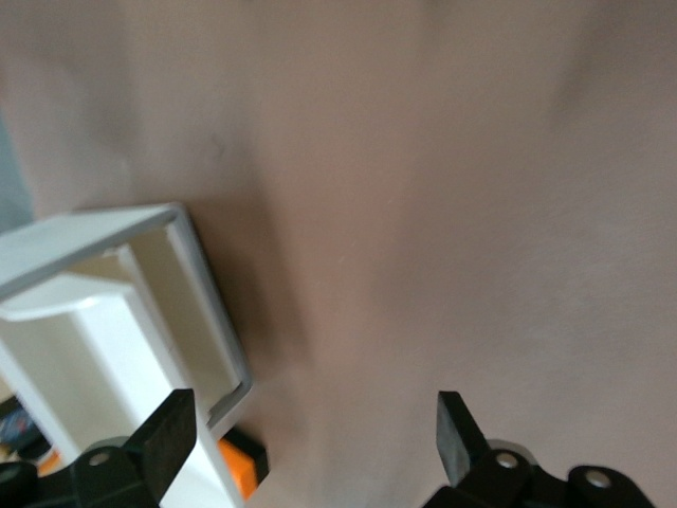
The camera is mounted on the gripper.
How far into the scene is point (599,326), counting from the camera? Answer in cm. 27.9 cm
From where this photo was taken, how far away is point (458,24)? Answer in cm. 24.9 cm
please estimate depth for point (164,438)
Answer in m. 0.125 m
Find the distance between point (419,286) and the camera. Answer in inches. 13.8 in
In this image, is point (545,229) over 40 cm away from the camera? No
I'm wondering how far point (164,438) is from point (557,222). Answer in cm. 25.3 cm
